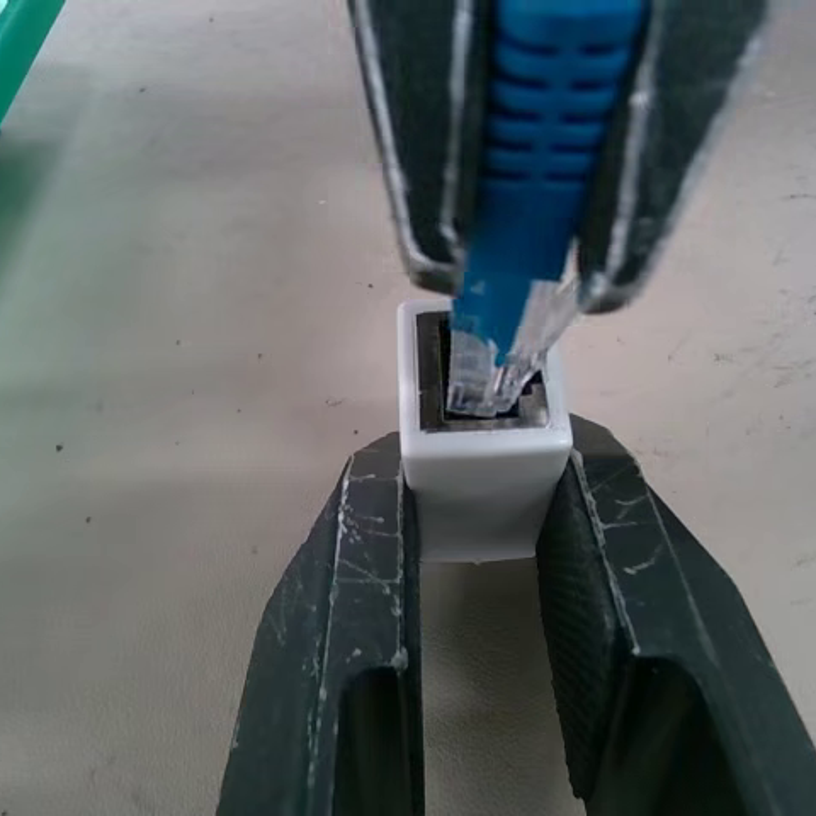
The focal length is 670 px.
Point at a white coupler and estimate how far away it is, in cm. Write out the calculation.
Position in the image: (483, 466)
Opposite edges: (400, 431), (572, 431)
Apparent size = 572 − 400 = 172 px
Real size ≈ 1.9 cm
Distance from the camera = focal length × real size / apparent size = 670 × 1.9 / 172 = 7.4 cm
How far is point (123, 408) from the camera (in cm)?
11.7
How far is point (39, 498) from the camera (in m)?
0.109
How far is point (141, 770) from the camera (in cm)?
8.8
